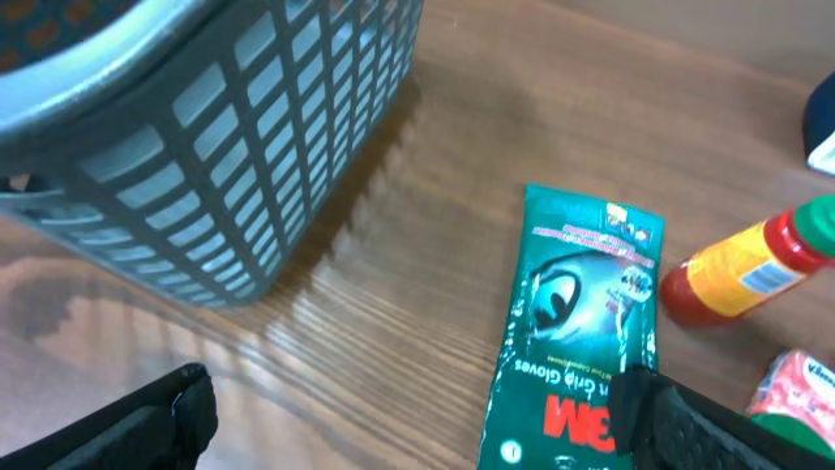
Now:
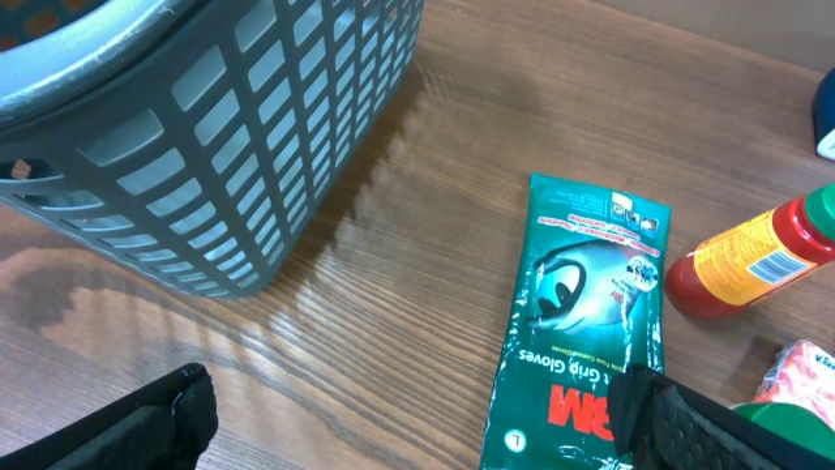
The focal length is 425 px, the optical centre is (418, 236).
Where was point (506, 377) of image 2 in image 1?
[502, 388]
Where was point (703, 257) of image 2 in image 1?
[697, 268]
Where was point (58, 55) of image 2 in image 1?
[62, 77]
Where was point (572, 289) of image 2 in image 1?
[567, 299]
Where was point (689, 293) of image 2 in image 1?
[683, 303]
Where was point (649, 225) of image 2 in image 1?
[643, 235]
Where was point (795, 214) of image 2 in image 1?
[785, 227]
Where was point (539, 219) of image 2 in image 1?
[534, 230]
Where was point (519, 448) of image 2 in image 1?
[515, 459]
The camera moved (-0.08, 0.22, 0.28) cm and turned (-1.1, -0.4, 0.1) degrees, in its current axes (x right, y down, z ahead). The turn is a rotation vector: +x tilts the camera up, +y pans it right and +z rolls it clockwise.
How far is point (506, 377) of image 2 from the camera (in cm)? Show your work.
Same point in image 1: (502, 388)
Lens distortion: small
With the camera's turn undone = (502, 388) rotated by (1.1, 0.4, -0.1) degrees = (505, 379)
Disparity in y = 379 - 377 = 2 px, too small to triangulate
Depth by eye ≈ 33.5 cm
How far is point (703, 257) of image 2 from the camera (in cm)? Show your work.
Same point in image 1: (697, 268)
Lens distortion: small
With the camera's turn undone = (697, 268) rotated by (1.1, 0.4, -0.1) degrees = (701, 259)
Disparity in x = 701 - 703 = -2 px, too small to triangulate
Depth by eye ≈ 34.9 cm
